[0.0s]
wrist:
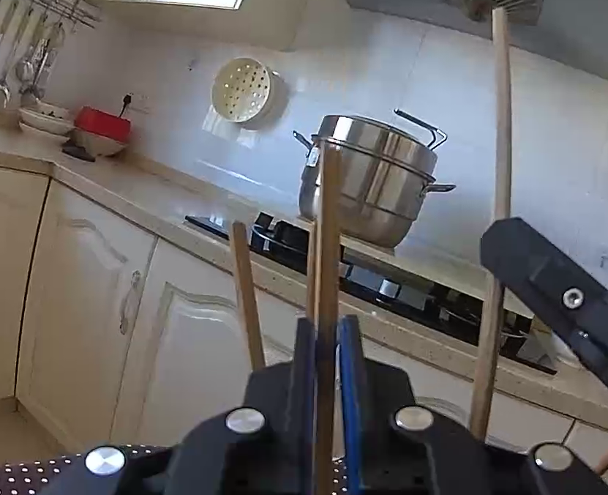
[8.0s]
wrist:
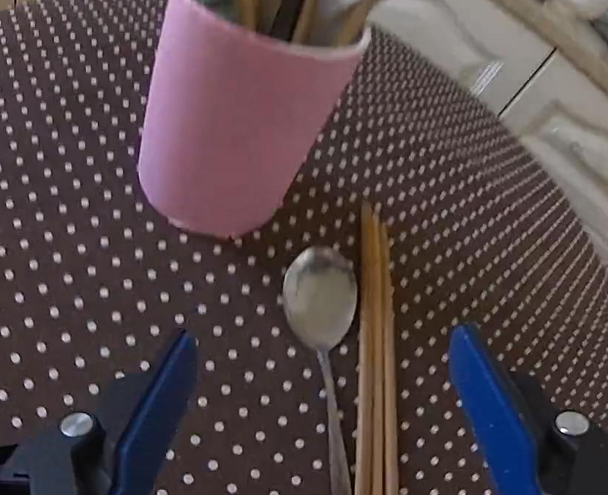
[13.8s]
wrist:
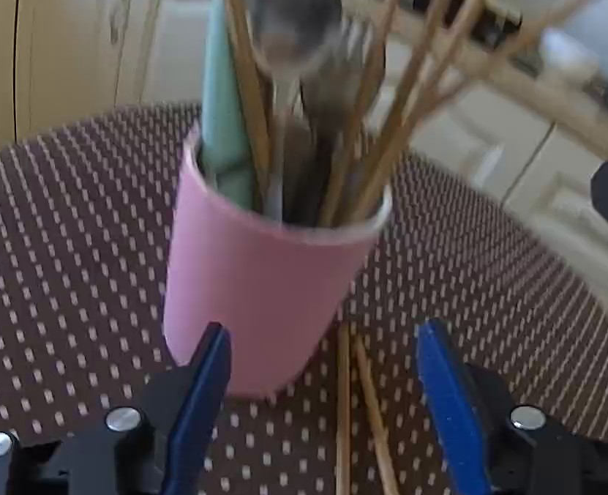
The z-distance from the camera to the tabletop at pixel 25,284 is 8.2 inches.
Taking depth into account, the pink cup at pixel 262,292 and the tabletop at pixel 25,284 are 5.7 inches apart.
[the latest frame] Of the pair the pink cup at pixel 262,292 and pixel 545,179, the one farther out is pixel 545,179.
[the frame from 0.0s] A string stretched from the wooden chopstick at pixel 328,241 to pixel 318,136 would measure 33.6 inches.
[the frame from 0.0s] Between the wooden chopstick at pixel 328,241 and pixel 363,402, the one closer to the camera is pixel 363,402.
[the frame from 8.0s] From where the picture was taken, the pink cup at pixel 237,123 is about 6.3 inches away.
